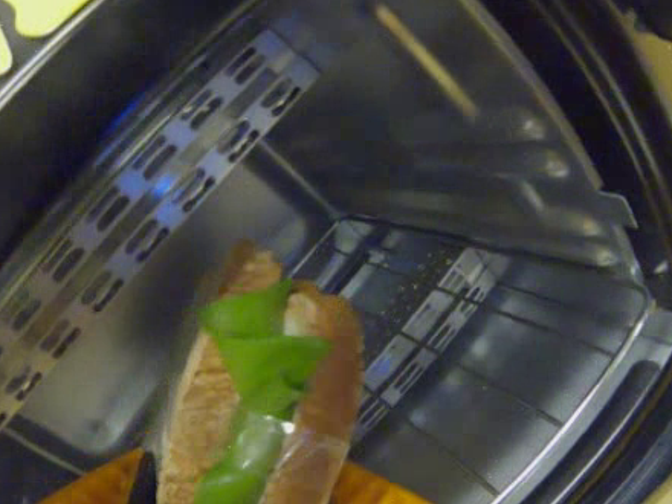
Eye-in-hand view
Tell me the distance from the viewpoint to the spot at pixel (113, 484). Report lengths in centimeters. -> Roughly 10.7cm.
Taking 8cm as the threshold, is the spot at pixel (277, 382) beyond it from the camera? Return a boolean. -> True
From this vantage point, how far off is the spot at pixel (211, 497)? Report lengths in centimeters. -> Roughly 9.7cm.
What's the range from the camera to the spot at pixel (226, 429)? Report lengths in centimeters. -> Roughly 10.4cm.
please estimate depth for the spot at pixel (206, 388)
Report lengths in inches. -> Roughly 4.2in.
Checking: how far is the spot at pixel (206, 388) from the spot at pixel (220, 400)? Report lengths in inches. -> Roughly 0.2in.
